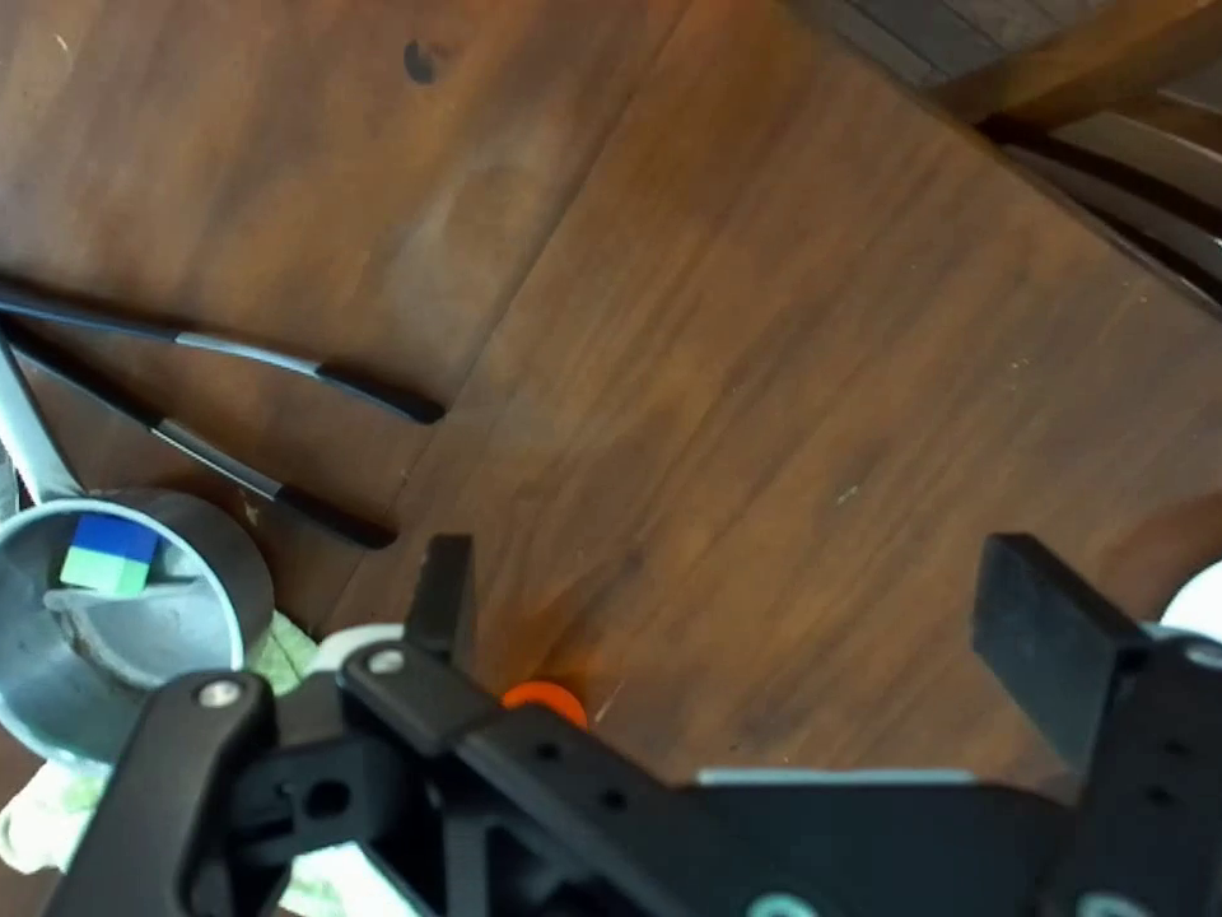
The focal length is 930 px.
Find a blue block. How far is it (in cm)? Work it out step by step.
Location: (113, 536)
Opposite edges: (76, 527), (156, 546)
Apparent size = sqrt((156 - 76)^2 + (546 - 527)^2) = 82 px
Physical size: about 4.3 cm
Depth = focal length * physical size / apparent size = 930 * 4.3 / 82 = 48.8 cm
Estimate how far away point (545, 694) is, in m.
0.575
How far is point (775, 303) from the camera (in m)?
0.496
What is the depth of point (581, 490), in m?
0.540
